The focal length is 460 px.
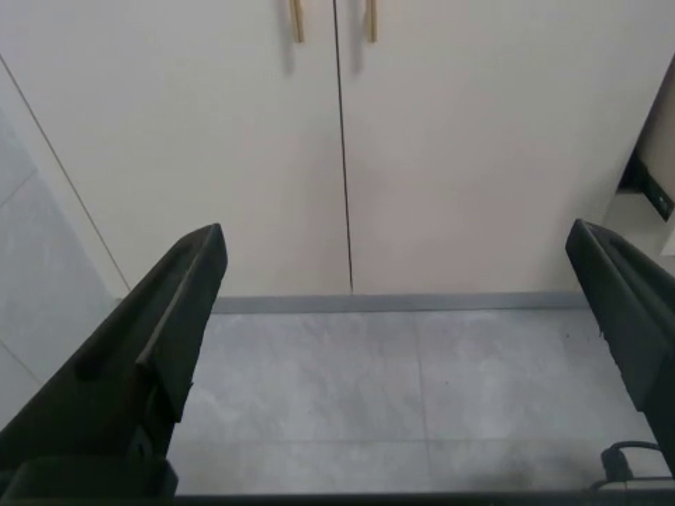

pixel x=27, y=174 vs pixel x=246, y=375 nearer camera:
pixel x=27, y=174
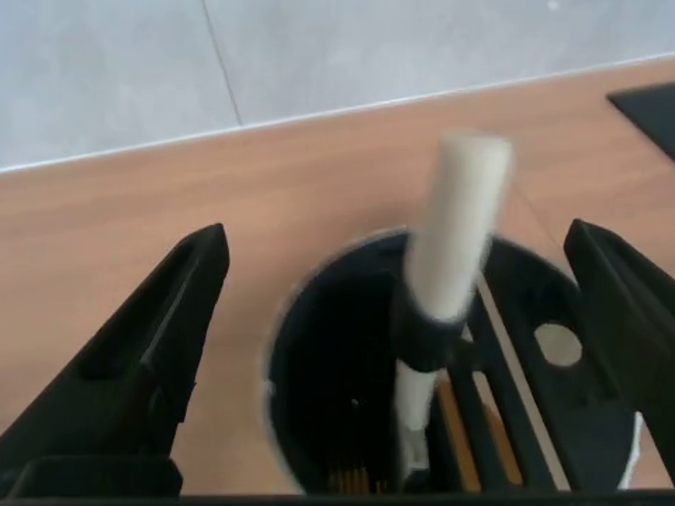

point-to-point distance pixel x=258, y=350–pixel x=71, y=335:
19 cm
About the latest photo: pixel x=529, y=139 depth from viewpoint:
62 cm
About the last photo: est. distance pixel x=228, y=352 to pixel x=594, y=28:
71 cm
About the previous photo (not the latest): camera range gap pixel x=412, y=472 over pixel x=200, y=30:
20 cm
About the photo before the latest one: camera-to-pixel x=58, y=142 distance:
66 cm
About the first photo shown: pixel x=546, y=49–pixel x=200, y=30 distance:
42 cm
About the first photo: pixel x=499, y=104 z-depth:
60 cm
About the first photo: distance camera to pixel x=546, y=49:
55 cm
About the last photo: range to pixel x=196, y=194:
58 cm
